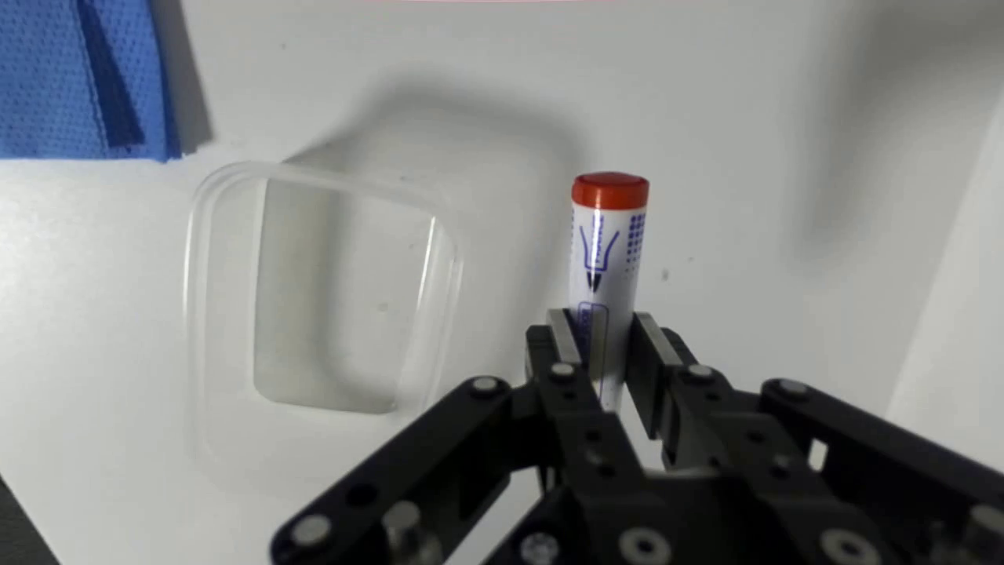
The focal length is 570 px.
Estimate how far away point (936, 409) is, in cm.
40.1
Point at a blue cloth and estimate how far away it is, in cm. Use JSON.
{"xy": [85, 99], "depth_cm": 23.6}
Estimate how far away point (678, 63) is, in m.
0.271
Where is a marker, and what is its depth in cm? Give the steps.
Location: (608, 193)
Edges: (568, 287), (634, 293)
Size in pixels = sqrt((634 - 568)**2 + (293 - 287)**2) = 66 px
Physical size ~ 1.9 cm
Depth = focal length * physical size / size in pixels = 570 * 1.9 / 66 = 16.4 cm
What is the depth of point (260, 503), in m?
0.365
